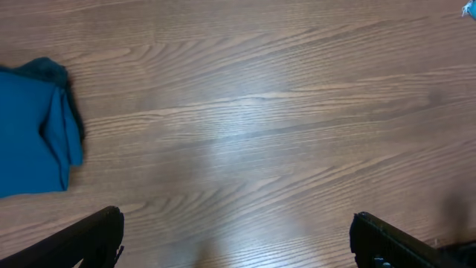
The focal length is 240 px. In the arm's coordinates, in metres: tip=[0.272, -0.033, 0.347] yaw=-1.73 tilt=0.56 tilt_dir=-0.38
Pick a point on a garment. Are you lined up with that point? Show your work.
Garment: at (42, 132)
Going straight down, the gripper lands at: (212, 169)
Error right in the image ≈ -0.246 m
Error up in the image ≈ 0.056 m
Image right, in the arm's axes = (cos(yaw), sin(yaw)) = (cos(-1.73), sin(-1.73)) = (-0.159, -0.987)
Image up, in the arm's axes = (-sin(yaw), cos(yaw)) = (0.987, -0.159)
Move = error right × image right + error up × image up = -0.246 × (-0.159, -0.987) + 0.056 × (0.987, -0.159) = (0.094, 0.234) m
New position = tip + move = (0.272, -0.033) + (0.094, 0.234) = (0.366, 0.201) m
Length of the move = √(0.094² + 0.234²) = 0.252 m
Lined up (within 0.02 m)? 0.252 ≥ 0.02, so no
